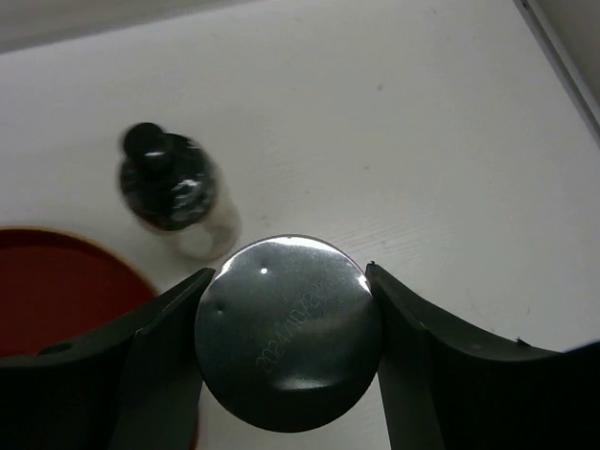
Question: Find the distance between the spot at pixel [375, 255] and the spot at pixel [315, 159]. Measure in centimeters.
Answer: 10.3 centimeters

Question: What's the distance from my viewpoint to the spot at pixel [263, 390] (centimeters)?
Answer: 10.3 centimeters

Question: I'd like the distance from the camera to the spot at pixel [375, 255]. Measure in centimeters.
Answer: 32.5 centimeters

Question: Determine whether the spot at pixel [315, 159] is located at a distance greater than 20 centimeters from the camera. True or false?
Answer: true

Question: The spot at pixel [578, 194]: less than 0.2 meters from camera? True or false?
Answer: false

